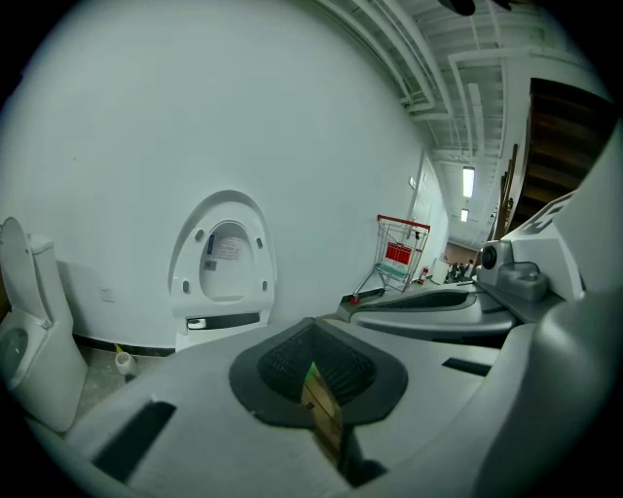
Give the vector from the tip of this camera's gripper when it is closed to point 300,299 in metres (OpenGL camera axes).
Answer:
(-0.094, -0.318, -0.897)

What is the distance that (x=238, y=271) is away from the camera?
60.8 centimetres

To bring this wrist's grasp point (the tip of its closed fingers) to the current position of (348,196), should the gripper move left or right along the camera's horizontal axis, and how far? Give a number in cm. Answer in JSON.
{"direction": "right", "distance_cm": 24.2}

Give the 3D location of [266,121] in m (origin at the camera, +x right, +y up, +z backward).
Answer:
(-0.223, 0.608, -0.568)

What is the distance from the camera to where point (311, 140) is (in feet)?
2.395

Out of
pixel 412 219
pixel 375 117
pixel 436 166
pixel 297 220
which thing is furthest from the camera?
pixel 436 166

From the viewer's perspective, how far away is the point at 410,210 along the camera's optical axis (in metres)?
1.697

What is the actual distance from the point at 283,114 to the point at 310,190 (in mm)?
436

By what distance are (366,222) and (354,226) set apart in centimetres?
15.2

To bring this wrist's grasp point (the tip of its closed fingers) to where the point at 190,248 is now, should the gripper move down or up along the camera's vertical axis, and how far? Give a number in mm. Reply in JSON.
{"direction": "up", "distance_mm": 47}

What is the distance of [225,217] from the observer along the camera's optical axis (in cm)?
55.7

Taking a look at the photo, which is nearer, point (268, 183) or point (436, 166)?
point (268, 183)

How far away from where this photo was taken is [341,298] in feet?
4.249

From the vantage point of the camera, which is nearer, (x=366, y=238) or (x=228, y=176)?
(x=228, y=176)

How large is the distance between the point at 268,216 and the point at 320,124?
635 millimetres

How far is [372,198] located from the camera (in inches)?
45.81

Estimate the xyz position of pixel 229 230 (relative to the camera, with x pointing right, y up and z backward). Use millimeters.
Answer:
(-351, 70, -572)

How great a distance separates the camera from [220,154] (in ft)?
1.682

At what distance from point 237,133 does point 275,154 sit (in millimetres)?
207

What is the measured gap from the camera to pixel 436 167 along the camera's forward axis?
2056 millimetres

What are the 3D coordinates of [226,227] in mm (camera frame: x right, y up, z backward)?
(-359, 82, -562)

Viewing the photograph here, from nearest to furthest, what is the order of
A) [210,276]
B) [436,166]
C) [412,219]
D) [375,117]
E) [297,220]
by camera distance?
1. [210,276]
2. [297,220]
3. [375,117]
4. [412,219]
5. [436,166]

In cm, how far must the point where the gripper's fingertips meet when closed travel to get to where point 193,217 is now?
58.3

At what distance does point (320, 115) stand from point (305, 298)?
1.206 metres

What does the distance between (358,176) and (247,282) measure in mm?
1008

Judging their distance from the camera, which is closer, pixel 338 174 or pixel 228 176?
pixel 228 176

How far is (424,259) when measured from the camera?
279.0 centimetres
